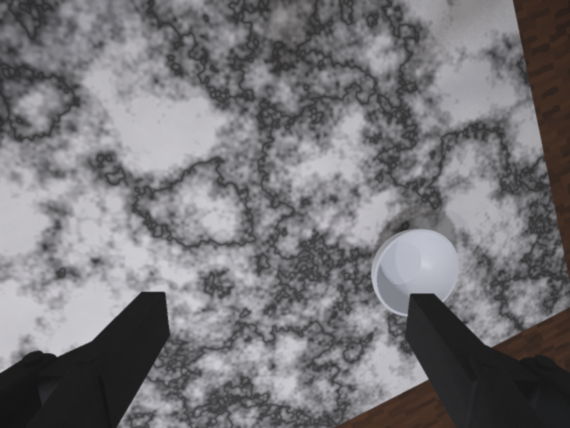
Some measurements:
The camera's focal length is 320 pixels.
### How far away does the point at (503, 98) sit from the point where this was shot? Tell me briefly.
I'd say 386mm.

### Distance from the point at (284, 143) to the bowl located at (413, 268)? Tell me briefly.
Around 229mm, point to point.

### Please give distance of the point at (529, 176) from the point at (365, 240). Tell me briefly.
~235mm

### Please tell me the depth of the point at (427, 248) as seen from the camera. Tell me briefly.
Roughly 394mm from the viewpoint.

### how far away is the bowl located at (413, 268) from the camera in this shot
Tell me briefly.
405mm.

